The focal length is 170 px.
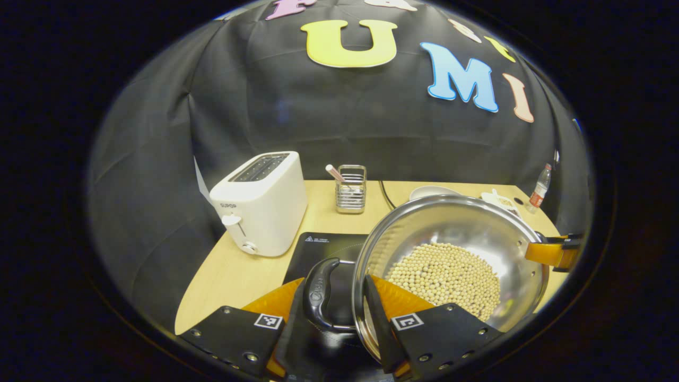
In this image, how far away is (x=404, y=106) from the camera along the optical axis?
1.630ft

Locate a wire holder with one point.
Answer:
(351, 190)

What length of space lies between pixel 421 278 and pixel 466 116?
2.279 ft

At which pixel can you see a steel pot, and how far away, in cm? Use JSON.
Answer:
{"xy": [451, 223], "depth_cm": 21.9}

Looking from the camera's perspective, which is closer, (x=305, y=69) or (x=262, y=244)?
(x=262, y=244)

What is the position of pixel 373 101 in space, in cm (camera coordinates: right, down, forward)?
(11.4, -36.3, 49.3)

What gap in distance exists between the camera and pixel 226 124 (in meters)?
0.513

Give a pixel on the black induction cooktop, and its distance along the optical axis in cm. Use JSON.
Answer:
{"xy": [324, 245], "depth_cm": 30.3}

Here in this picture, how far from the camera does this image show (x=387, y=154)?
0.611 m

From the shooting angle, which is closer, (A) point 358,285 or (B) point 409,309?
(B) point 409,309

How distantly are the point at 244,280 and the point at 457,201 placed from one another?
41.8 centimetres

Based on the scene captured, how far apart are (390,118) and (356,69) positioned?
237mm

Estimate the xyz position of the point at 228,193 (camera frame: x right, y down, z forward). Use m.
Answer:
(-0.187, -0.001, 0.241)

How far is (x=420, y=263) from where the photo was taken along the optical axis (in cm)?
19.3

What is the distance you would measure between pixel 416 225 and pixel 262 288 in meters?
0.299

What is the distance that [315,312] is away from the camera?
8.9cm

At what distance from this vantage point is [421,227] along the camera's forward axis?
0.218 m

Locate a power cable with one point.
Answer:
[385, 194]

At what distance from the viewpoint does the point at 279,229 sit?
305 millimetres

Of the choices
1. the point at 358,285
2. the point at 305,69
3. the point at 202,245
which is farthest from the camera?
the point at 202,245

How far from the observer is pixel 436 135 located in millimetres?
544

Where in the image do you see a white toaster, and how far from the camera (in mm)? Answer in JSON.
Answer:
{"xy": [260, 204], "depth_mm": 250}
